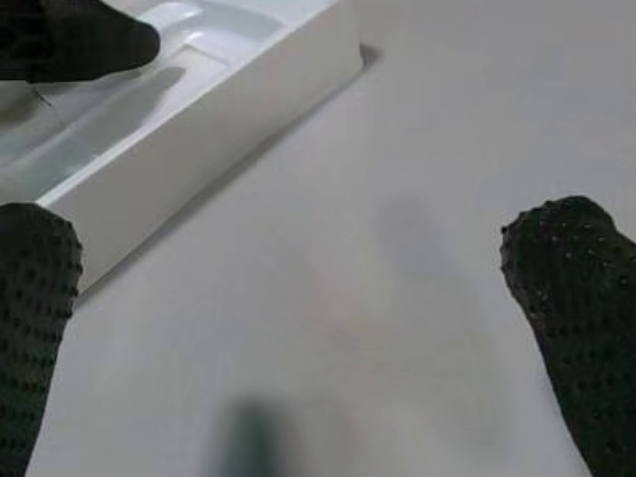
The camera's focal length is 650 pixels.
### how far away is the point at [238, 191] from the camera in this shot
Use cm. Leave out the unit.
21.3

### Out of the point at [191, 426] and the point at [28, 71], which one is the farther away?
point at [28, 71]

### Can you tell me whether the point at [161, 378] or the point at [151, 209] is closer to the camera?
point at [161, 378]

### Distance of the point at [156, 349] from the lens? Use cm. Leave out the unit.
17.8

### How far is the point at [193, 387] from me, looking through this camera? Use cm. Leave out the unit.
16.8

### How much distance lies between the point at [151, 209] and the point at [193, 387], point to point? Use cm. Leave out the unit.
6.2

